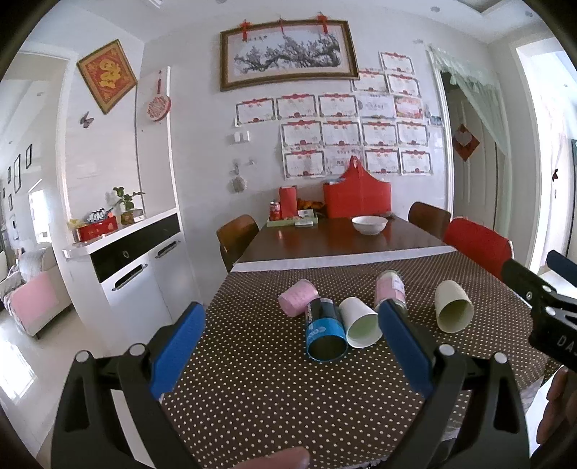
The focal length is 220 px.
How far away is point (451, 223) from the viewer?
0.86 meters

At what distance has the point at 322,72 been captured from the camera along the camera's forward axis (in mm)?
1200

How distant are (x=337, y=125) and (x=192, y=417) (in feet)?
5.23

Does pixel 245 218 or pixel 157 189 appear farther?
pixel 157 189

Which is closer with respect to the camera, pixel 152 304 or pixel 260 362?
pixel 260 362

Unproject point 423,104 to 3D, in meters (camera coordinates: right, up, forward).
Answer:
(1.018, 1.049, 1.221)

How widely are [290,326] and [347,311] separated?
0.411 feet

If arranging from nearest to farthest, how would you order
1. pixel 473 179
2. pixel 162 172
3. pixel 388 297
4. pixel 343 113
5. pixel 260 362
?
pixel 260 362 < pixel 388 297 < pixel 343 113 < pixel 162 172 < pixel 473 179

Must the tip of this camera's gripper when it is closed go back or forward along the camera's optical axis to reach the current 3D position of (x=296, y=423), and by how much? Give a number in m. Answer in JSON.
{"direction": "forward", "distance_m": 0.091}

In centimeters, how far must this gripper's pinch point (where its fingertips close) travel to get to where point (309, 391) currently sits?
23.9

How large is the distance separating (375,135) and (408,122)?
30.3 cm

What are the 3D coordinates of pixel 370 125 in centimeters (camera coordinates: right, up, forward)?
(55.7, 80.8, 131.9)

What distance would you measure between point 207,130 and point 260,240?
0.97 meters

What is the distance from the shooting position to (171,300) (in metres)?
1.35

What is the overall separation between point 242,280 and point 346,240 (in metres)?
0.48

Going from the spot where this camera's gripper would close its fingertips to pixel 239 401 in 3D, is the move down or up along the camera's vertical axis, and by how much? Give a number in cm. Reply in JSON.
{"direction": "down", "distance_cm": 20.3}

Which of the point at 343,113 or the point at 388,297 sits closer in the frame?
the point at 388,297

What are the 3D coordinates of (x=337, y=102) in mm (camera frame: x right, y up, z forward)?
(319, 952, 1282)

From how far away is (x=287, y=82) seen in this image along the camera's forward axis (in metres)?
1.25

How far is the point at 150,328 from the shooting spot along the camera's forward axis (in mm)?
1079

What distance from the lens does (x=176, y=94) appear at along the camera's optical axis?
1.27 meters

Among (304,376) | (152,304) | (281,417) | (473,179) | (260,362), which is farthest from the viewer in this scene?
(473,179)

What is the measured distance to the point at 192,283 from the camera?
5.510 ft

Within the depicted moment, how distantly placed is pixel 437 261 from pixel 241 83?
5.152 feet

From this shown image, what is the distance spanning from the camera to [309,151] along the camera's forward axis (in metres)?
1.40

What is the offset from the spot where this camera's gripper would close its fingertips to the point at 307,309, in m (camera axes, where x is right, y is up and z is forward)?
(0.032, -0.093, 0.274)

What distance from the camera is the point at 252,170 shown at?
1456 millimetres
